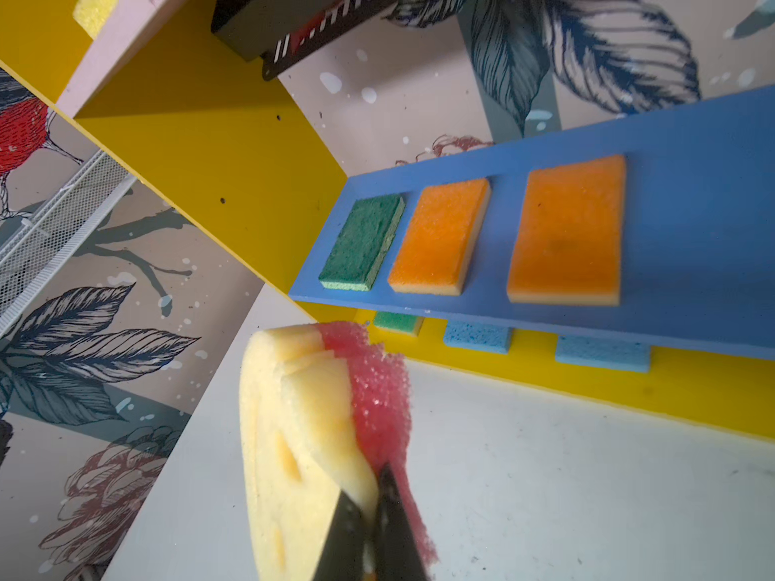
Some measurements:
1. For this photo, is the green sponge at (366, 236) or the blue board at (735, 282) closer to the camera? Reply in plain English.
Out of the green sponge at (366, 236) and the blue board at (735, 282), closest to the camera is the blue board.
2. How long would the green sponge at (366, 236) be if I held it up to a ruler? Reply in plain English.
The longest measurement of the green sponge at (366, 236) is around 4.8 inches.
